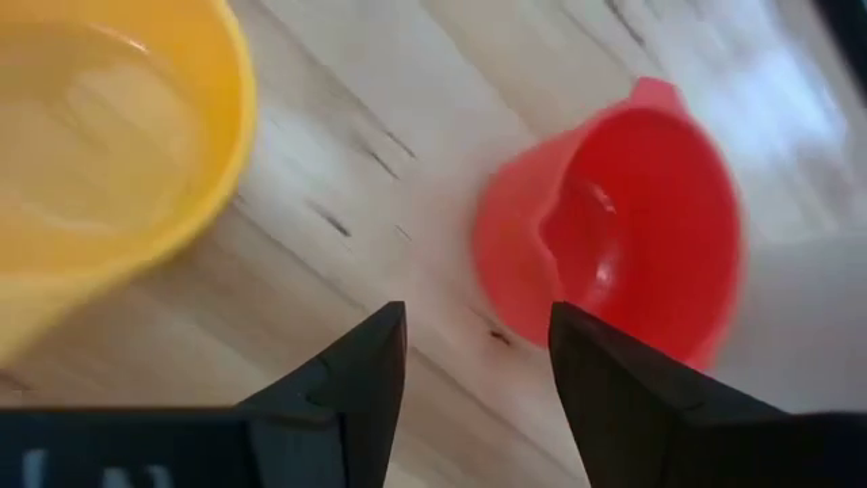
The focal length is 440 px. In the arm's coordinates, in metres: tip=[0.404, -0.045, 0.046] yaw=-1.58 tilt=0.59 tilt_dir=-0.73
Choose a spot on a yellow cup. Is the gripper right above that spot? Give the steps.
Yellow cup: at (110, 136)
Where the gripper would land: (409, 307)
Offset right in the picture ≈ -0.089 m
Offset up in the picture ≈ 0.048 m
Picture right, in the arm's axes = (cos(yaw), sin(yaw)) = (cos(-1.58), sin(-1.58)) = (-0.009, -1.000)
Picture up, in the arm's axes = (-sin(yaw), cos(yaw)) = (1.000, -0.009)
Move = offset right · picture right + offset up · picture up = -0.089 · (-0.009, -1.000) + 0.048 · (1.000, -0.009) = (0.049, 0.089) m
New position = tip + move = (0.404, -0.045) + (0.049, 0.089) = (0.453, 0.044) m
Distance to move = √(0.049² + 0.089²) = 0.102 m
Lined up (within 0.02 m)? 0.102 ≥ 0.02, so no
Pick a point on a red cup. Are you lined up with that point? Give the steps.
Red cup: at (623, 244)
Where the gripper would land: (409, 307)
Offset right in the picture ≈ 0.083 m
Offset up in the picture ≈ 0.024 m
Picture right, in the arm's axes = (cos(yaw), sin(yaw)) = (cos(-1.58), sin(-1.58)) = (-0.009, -1.000)
Picture up, in the arm's axes = (-sin(yaw), cos(yaw)) = (1.000, -0.009)
Move = offset right · picture right + offset up · picture up = 0.083 · (-0.009, -1.000) + 0.024 · (1.000, -0.009) = (0.023, -0.083) m
New position = tip + move = (0.404, -0.045) + (0.023, -0.083) = (0.427, -0.128) m
Distance to move = √(0.023² + (-0.083)²) = 0.086 m
Lined up (within 0.02 m)? 0.086 ≥ 0.02, so no
